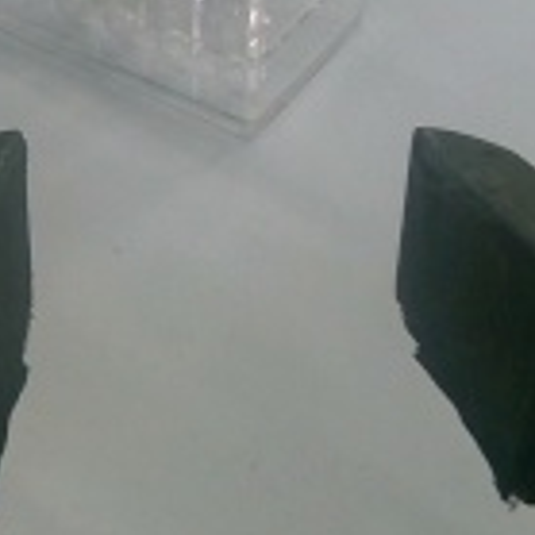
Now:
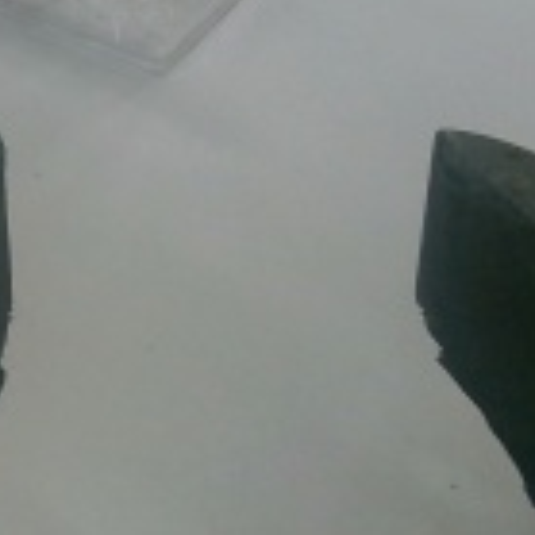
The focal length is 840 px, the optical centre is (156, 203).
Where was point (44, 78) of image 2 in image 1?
[118, 136]
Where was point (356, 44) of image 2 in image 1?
[457, 112]
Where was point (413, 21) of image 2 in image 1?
[518, 89]
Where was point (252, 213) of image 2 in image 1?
[355, 305]
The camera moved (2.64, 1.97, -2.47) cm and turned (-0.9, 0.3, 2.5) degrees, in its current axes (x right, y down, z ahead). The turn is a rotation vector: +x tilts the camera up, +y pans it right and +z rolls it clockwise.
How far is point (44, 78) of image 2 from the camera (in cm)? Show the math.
Same point in image 1: (118, 136)
Lens distortion: small
Without the rotation = (118, 136) rotated by (0.9, -0.3, -2.5) degrees = (110, 125)
Shift in x = 110 - 44 = 66 px
Pixels from centre = 110 - 156 = -46 px
Depth = (focal length · move right - pixels from centre · move ahead) / shift = (840 · 2.64 - (-46) · (-2.47)) / 66 = (2217.6 - 113.62) / 66 = 2103.98 / 66 = 31.9 cm
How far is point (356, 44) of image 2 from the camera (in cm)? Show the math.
Same point in image 1: (457, 112)
Lens distortion: small
Without the rotation = (457, 112) rotated by (0.9, -0.3, -2.5) degrees = (448, 86)
Shift in x = 448 - 356 = 92 px
Pixels from centre = 448 - 156 = 292 px
Depth = (focal length · move right - pixels from centre · move ahead) / shift = (840 · 2.64 - 292 · (-2.47)) / 92 = (2217.6 - (-721.24)) / 92 = 2938.84 / 92 = 31.9 cm
